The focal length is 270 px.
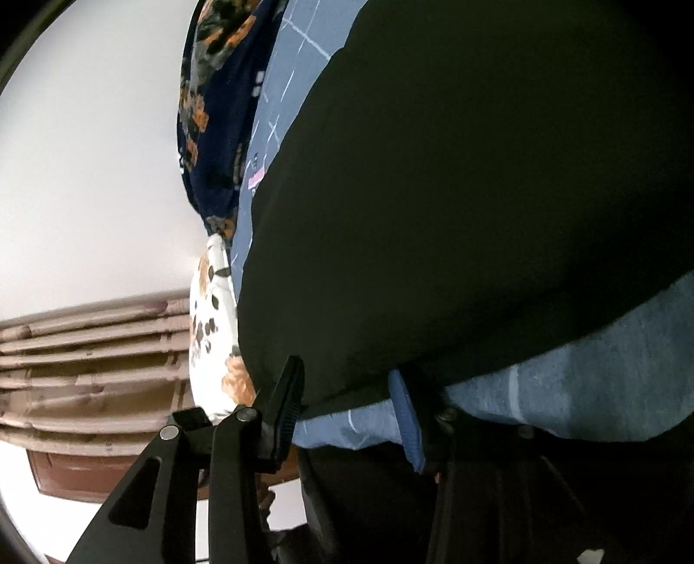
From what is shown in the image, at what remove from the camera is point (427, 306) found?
0.091 metres

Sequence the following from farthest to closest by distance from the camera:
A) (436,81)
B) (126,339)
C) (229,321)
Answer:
(126,339) > (229,321) > (436,81)

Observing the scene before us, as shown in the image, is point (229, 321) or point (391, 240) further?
point (229, 321)

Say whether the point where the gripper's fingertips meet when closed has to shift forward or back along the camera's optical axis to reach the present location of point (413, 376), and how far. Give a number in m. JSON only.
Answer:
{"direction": "back", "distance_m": 0.029}

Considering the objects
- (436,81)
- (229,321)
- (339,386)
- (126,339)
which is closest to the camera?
(436,81)

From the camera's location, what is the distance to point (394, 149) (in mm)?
93

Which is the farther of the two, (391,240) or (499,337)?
(391,240)

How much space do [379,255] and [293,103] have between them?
21.0 centimetres

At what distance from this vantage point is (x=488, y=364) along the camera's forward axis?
0.239ft

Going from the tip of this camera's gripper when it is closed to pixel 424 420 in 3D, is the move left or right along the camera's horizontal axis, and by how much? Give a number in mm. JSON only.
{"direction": "right", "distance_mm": 24}

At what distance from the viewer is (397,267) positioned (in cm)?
10.4

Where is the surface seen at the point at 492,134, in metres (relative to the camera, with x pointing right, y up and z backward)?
(0.042, 0.046, -0.058)

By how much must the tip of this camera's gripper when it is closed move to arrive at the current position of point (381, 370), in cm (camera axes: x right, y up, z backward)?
(1.6, 0.0, 0.4)

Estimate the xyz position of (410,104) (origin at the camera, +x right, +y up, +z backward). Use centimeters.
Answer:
(2.5, 7.1, -8.0)

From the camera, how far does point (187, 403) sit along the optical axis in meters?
0.968

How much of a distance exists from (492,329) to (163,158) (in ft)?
2.719

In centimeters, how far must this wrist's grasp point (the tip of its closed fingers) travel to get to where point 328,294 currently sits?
4.7

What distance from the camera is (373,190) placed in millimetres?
108

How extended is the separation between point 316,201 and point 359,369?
0.099m

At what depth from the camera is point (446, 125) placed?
7.1 centimetres

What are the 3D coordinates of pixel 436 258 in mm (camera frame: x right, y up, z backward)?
(30, 12, -86)

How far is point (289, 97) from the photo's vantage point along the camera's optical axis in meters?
0.220

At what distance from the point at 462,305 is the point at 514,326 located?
0.059 ft

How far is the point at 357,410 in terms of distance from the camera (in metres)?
0.161

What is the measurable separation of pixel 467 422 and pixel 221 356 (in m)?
0.810

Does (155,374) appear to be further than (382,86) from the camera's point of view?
Yes
